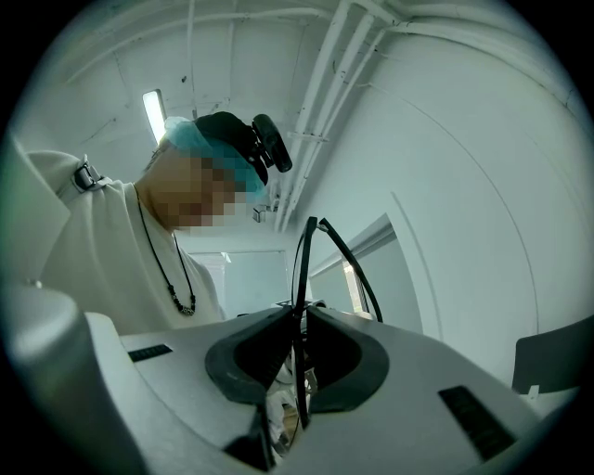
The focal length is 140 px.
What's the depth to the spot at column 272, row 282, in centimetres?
~259.9 centimetres.
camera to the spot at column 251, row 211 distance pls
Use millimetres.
~3038 millimetres.
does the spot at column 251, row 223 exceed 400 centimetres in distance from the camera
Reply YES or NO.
NO.
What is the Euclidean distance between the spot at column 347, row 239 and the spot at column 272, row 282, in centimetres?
~185.4 centimetres.
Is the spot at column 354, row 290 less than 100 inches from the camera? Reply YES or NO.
YES.
